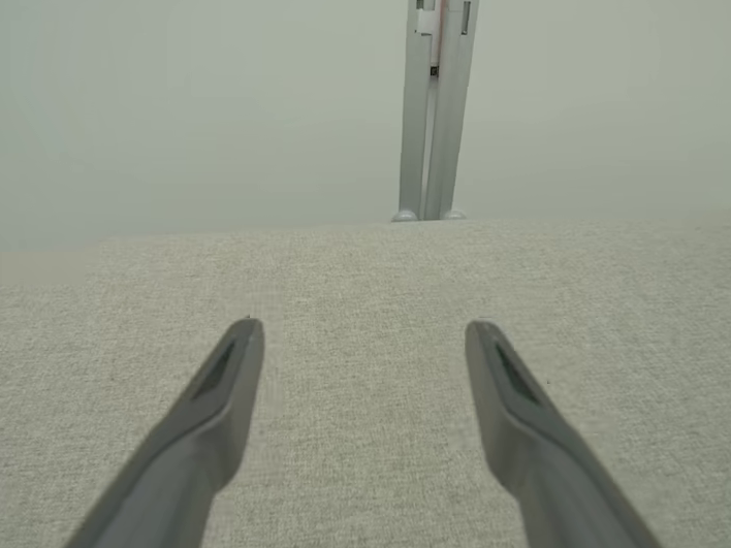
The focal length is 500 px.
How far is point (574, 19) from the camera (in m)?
0.588
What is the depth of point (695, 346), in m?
0.261
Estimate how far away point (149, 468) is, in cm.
6.9
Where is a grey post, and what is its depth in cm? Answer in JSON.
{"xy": [448, 88], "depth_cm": 62.6}
